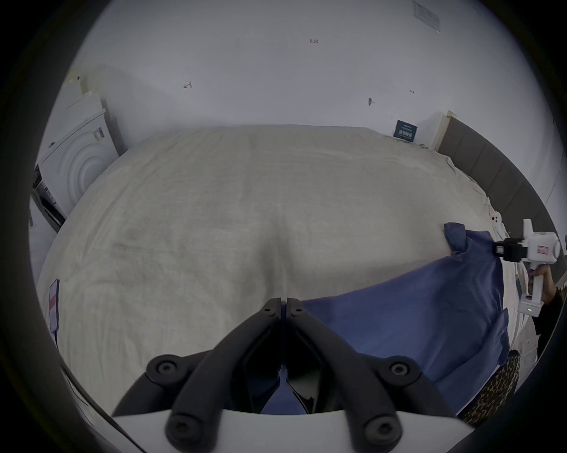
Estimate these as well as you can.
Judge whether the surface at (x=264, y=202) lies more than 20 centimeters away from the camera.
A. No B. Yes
B

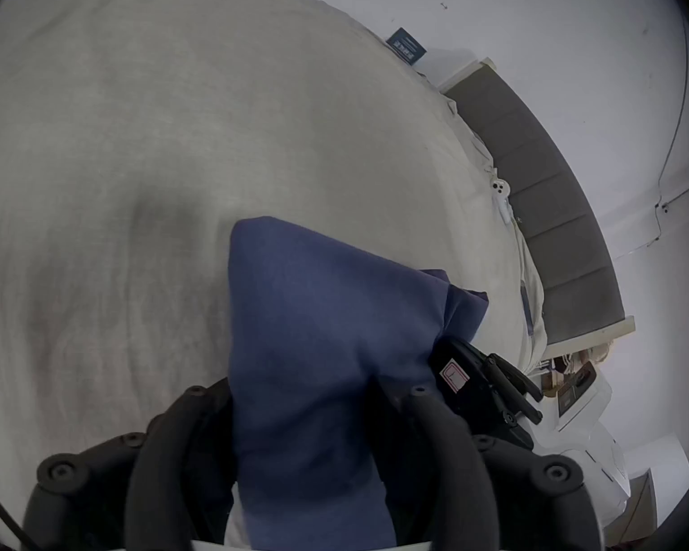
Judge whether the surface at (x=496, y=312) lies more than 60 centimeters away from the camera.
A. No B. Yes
A

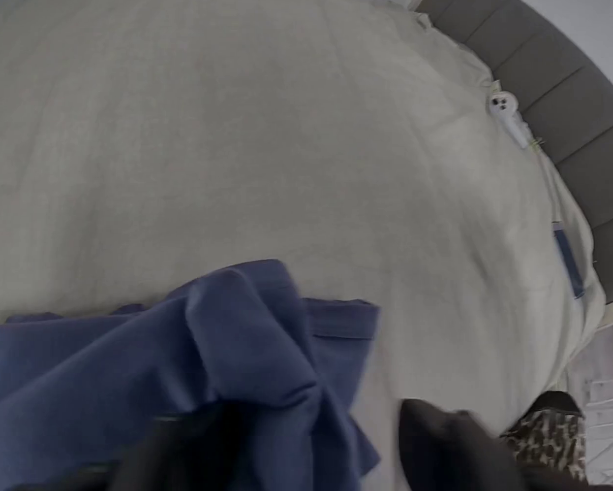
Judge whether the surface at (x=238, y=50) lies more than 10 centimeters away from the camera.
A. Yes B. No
A

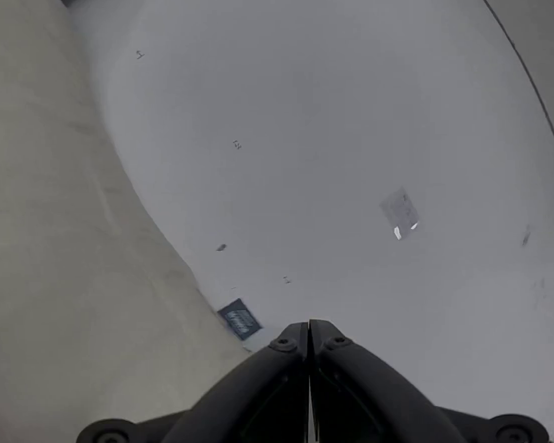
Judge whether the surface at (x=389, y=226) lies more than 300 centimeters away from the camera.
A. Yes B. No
B

